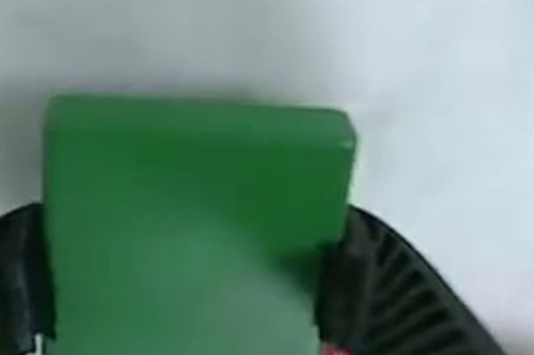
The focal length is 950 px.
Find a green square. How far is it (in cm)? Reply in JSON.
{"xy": [192, 240], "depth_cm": 11.8}
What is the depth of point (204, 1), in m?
0.12
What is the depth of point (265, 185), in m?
0.11
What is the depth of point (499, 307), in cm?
14.0
